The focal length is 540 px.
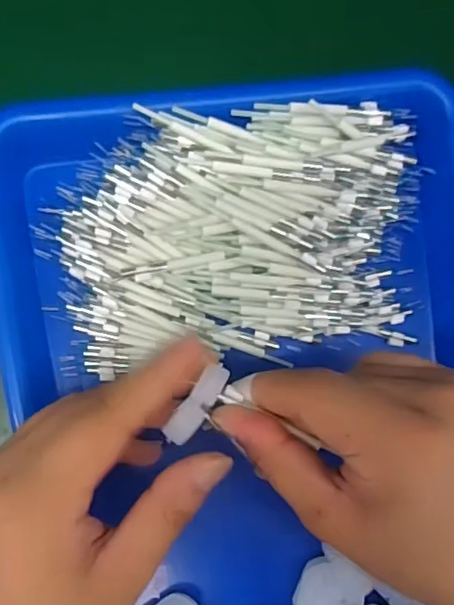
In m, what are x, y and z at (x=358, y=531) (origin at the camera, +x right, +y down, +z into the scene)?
(0.051, 0.089, 0.198)

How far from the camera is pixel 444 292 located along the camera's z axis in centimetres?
30.7

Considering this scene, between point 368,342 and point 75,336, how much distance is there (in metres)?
0.160

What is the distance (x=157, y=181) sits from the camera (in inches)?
10.87

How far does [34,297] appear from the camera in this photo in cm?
28.4

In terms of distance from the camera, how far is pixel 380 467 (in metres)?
0.179

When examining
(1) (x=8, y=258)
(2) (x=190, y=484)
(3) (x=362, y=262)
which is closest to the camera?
(2) (x=190, y=484)

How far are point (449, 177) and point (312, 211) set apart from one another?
3.00 inches

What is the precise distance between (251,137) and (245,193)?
0.086 feet

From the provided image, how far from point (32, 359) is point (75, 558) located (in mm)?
119

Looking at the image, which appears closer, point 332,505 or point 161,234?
point 332,505

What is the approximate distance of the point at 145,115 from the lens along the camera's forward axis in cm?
28.0

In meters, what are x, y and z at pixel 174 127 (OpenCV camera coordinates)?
(-0.025, -0.081, 0.283)

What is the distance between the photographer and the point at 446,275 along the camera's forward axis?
0.306 meters

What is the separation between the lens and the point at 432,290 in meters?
0.313

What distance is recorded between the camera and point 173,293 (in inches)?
11.44

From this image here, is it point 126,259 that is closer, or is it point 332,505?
point 332,505

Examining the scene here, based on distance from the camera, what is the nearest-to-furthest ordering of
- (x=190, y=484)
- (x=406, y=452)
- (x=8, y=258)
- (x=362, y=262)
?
(x=406, y=452)
(x=190, y=484)
(x=8, y=258)
(x=362, y=262)

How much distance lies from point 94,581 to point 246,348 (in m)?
0.147

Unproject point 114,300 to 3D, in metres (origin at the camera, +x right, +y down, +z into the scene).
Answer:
(-0.058, 0.000, 0.283)

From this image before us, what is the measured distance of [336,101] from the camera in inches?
11.92

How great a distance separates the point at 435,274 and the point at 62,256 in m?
0.201
